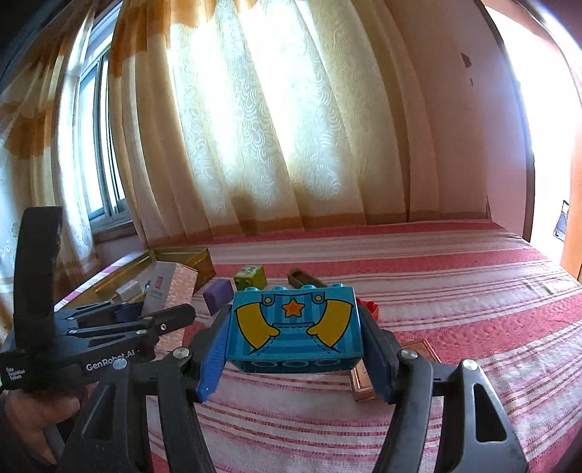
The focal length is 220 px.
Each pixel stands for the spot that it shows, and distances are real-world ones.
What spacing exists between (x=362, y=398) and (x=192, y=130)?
600 mm

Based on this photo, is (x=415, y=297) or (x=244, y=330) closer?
(x=244, y=330)

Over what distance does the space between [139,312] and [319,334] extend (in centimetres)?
17.0

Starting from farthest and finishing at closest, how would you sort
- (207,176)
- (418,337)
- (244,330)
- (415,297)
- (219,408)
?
(207,176) > (415,297) > (418,337) > (219,408) > (244,330)

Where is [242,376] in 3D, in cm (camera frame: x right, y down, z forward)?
(-4.7, 11.4, 17.6)

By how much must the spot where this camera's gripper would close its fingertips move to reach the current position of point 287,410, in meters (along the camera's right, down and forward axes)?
(-0.006, 0.086, 0.010)

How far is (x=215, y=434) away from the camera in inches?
4.66

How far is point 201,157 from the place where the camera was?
1.593 feet

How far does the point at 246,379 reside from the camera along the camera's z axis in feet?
0.57

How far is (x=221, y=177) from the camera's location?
1.720 ft

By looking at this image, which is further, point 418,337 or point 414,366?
point 418,337

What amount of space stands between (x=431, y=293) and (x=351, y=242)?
0.21 m

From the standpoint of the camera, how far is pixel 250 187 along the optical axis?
1.739 ft

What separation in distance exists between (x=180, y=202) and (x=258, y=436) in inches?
23.35

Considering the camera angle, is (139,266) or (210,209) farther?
(210,209)

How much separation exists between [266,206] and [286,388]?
438 mm

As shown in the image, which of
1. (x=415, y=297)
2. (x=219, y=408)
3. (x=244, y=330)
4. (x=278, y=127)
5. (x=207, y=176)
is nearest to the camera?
(x=244, y=330)

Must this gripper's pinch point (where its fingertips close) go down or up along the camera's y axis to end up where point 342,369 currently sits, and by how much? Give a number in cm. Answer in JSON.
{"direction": "down", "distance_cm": 2.2}

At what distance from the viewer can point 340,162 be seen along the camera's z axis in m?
0.45

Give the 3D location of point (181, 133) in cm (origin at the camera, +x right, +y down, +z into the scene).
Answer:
(-29.8, -31.2, 48.0)

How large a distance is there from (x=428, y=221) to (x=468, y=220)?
123 mm

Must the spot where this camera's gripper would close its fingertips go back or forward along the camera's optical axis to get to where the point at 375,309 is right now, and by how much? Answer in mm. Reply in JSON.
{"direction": "forward", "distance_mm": 81}

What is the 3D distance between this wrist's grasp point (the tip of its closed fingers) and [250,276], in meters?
0.18

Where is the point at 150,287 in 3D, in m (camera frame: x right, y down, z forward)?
(-0.131, 0.033, 0.172)

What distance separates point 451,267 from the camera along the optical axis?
279 millimetres

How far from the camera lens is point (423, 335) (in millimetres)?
181

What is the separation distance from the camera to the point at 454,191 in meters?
0.43
